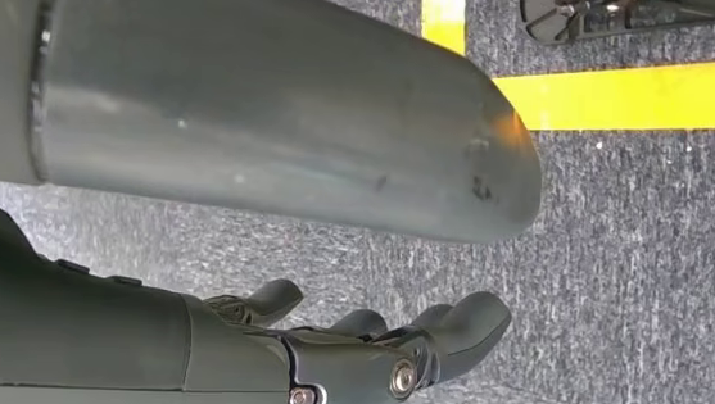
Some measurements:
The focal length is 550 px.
**Question:** Point (597, 182) and point (546, 22): distance, in cm? Leave out the unit.
**Answer:** 18.0

**Question:** How far is point (546, 22) from me, looking through this camera, in cm? Leave out the unit.
**Answer:** 59.3

**Question:** Point (597, 182) further away than point (348, 245)?
**Answer:** No.

**Question:** Measure the straight-line distance from point (618, 136) to point (589, 7). Measure in cm. Leave out the unit.
**Answer:** 13.4

**Question:** Let me know the depth of point (618, 136). Measure in cm. Leave out the unit.
**Answer:** 57.2

